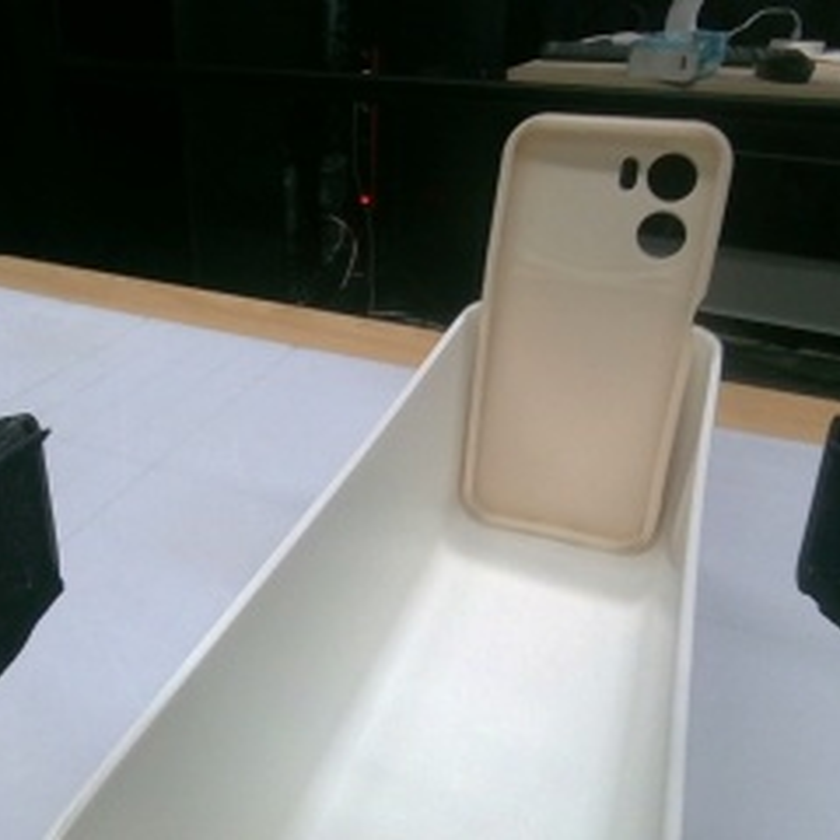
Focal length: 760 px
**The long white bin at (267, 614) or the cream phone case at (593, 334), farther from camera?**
cream phone case

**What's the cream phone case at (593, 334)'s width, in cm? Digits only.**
8.3

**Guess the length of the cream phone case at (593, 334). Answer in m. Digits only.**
0.172

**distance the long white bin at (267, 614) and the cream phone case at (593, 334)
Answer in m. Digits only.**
0.188

